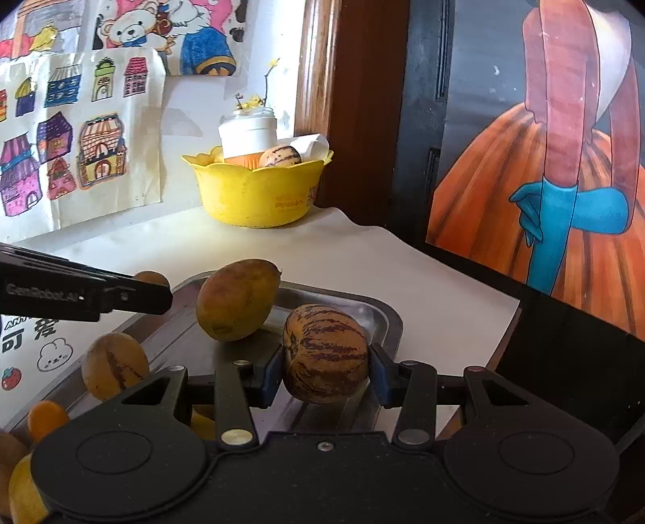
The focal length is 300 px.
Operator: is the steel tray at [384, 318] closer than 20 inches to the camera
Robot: Yes
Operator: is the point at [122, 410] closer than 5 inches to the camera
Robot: Yes
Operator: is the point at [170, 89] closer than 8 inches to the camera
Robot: No
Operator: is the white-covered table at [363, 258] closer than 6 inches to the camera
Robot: No
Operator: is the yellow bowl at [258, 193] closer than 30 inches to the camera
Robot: Yes
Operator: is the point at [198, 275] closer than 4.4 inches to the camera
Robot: No
